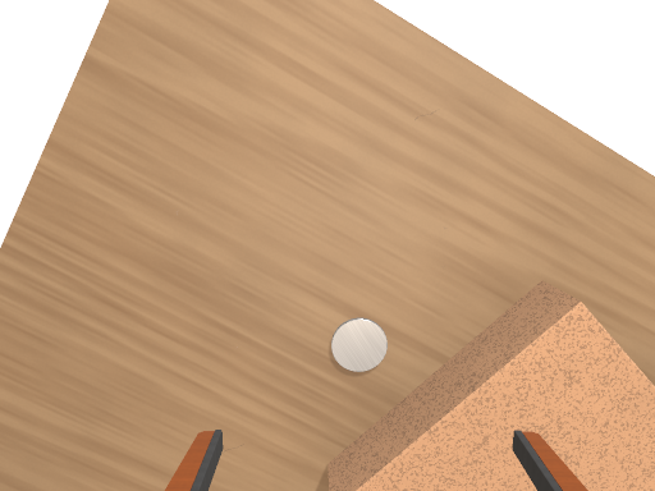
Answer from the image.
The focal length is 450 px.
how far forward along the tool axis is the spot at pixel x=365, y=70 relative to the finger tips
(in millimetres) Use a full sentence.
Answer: Depth-wise, along the approach, the spot at pixel x=365, y=70 lies in front of the fingers by 73 millimetres.
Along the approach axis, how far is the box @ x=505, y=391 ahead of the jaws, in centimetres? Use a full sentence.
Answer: Looking down the gripper's axis, the fingertips are behind the box @ x=505, y=391 by 4.4 centimetres.
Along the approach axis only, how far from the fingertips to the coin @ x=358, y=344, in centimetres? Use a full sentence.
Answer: Moving straight along its axis, the tool tip reaches the level of the coin @ x=358, y=344 after 7.0 centimetres.
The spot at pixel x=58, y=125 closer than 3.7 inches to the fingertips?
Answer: no
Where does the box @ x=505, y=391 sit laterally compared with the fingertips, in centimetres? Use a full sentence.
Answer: Laterally, the box @ x=505, y=391 lies away from the gripper tips by 5.3 centimetres right.
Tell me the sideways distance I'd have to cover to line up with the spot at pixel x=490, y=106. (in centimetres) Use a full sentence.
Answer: In the left-right direction, the spot at pixel x=490, y=106 is displaced from the claw by 5.1 centimetres right.
